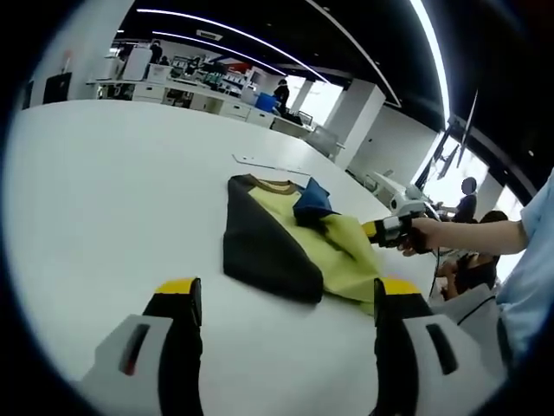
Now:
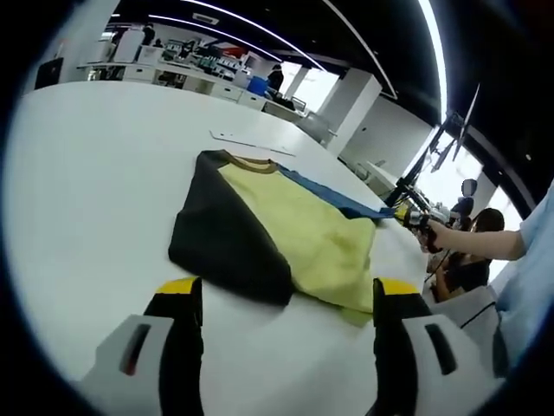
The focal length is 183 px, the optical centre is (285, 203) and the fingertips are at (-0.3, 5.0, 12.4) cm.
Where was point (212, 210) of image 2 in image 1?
[251, 229]
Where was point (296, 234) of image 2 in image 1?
[321, 244]
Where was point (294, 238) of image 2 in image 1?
[320, 248]
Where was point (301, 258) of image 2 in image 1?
[328, 264]
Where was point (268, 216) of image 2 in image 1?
[297, 231]
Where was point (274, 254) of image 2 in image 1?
[308, 262]
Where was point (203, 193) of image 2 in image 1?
[241, 216]
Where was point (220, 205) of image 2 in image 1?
[257, 225]
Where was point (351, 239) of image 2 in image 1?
[364, 245]
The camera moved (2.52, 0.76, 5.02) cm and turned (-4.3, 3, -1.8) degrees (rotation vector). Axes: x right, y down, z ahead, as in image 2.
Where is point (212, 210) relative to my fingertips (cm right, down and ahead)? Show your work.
In image 1: (251, 229)
Lens distortion: too large to triangulate
Estimated depth ≈ 19.7 cm
Right of the camera ≈ -8.3 cm
Down from the camera ≈ 0.7 cm
Offset = (right, down, depth) − fingertips = (-8.3, 0.7, 19.7) − (-0.3, 5.0, 12.4) = (-8.0, -4.3, 7.3) cm
Between the fingers? no
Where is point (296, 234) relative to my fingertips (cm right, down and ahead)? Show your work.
In image 1: (321, 244)
Lens distortion: too large to triangulate
Estimated depth ≈ 26.4 cm
Right of the camera = (x − centre x) × depth ÷ focal length = (296 − 285) × 26.4 ÷ 183 = 1.6 cm
Down from the camera = (y − centre y) × depth ÷ focal length = (234 − 203) × 26.4 ÷ 183 = 4.5 cm
Offset = (right, down, depth) − fingertips = (1.6, 4.5, 26.4) − (-0.3, 5.0, 12.4) = (1.9, -0.5, 14.0) cm
Between the fingers? no
